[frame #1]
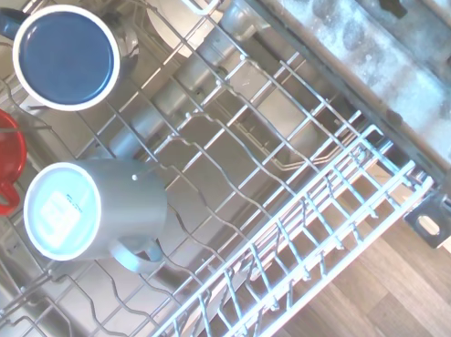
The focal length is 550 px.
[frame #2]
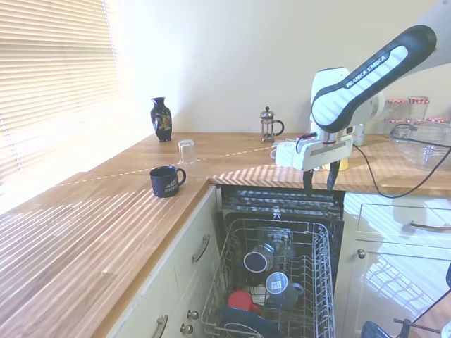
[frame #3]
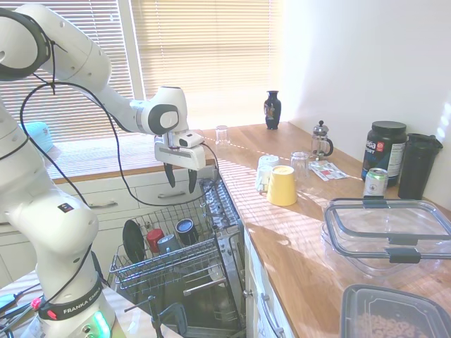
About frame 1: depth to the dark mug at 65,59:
44 centimetres
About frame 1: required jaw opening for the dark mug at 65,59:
10 centimetres
